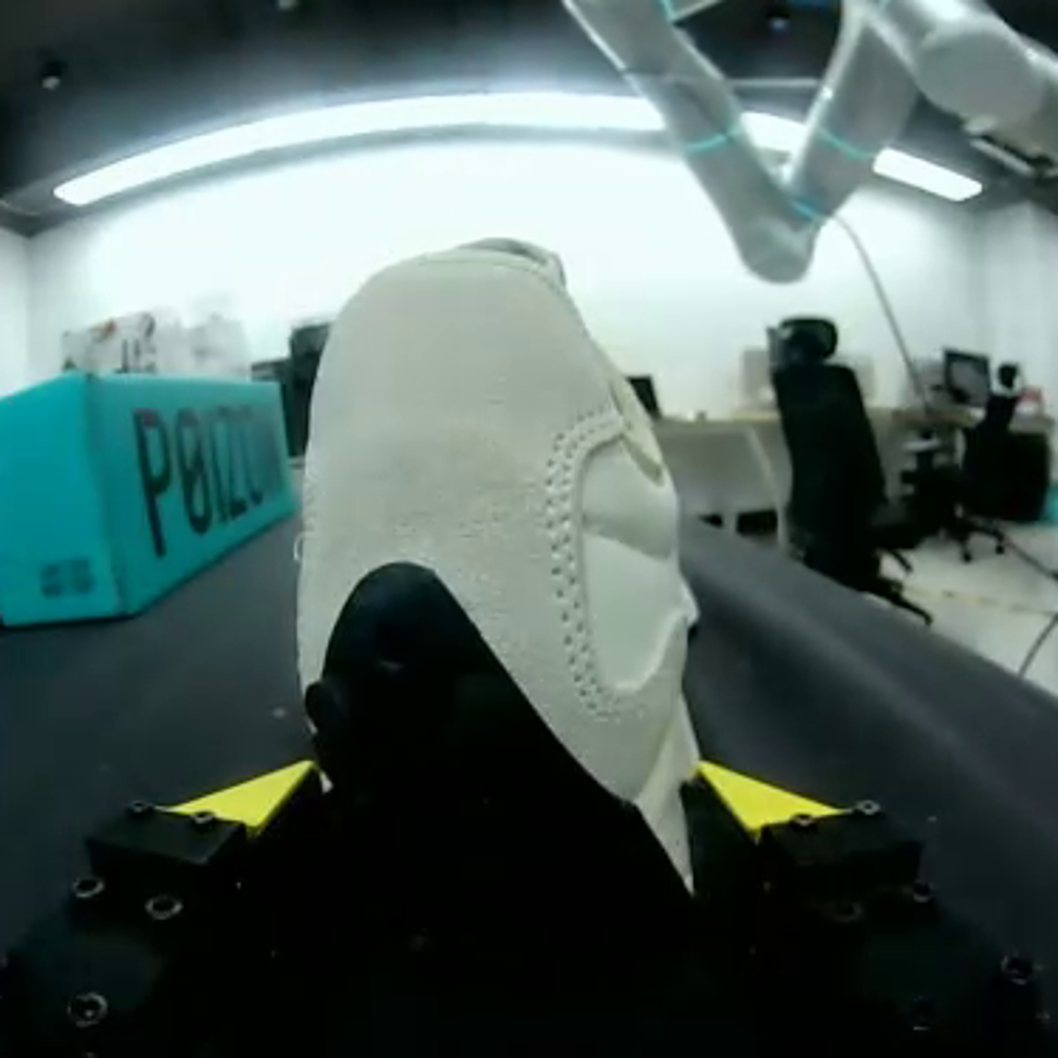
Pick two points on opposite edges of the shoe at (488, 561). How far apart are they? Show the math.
Physical size: about 5.4 cm
Opposite edges: (301, 561), (677, 561)
Apparent size = 677 - 301 = 376 px
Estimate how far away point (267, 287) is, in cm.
283.6
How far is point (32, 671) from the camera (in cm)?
24.2
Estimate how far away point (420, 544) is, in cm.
6.6
